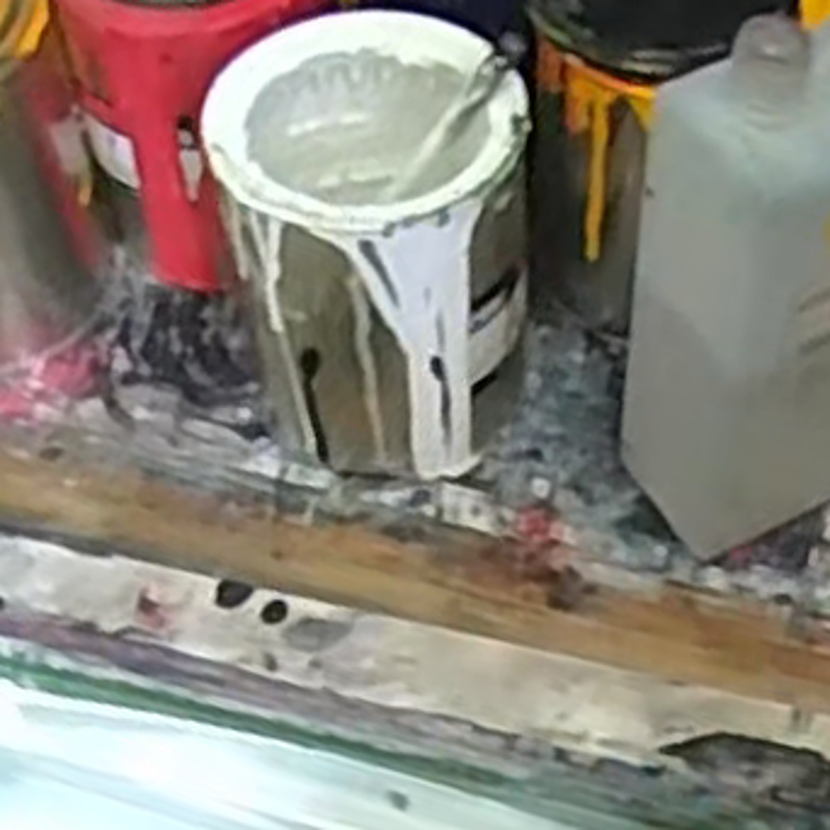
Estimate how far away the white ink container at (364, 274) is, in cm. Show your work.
Edge pixels: (364, 10), (364, 479)
Actual size ≈ 18.0 cm
Size in pixels = 479 - 10 = 469 px
Focal length ≈ 1630 px
Distance from the camera = focal length × actual size / size in pixels = 1630 × 18.0 / 469 = 62.6 cm
